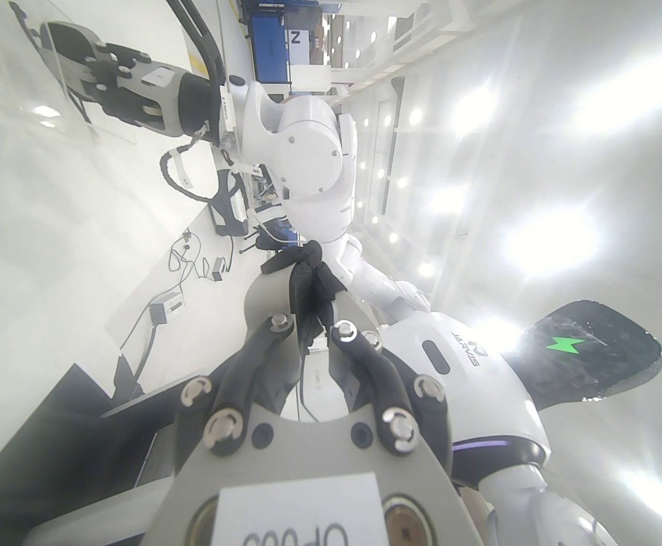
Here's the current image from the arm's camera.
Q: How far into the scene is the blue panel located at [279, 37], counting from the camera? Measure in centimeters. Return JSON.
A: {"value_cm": 445.7}
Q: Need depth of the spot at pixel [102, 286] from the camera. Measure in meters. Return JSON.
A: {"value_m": 0.277}
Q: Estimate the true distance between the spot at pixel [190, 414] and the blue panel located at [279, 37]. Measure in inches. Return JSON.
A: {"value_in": 250.9}
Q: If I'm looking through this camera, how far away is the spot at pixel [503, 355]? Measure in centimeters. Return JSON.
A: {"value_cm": 47.2}
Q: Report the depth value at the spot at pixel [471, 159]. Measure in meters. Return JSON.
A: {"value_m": 4.080}
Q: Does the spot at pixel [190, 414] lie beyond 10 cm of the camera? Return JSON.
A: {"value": false}
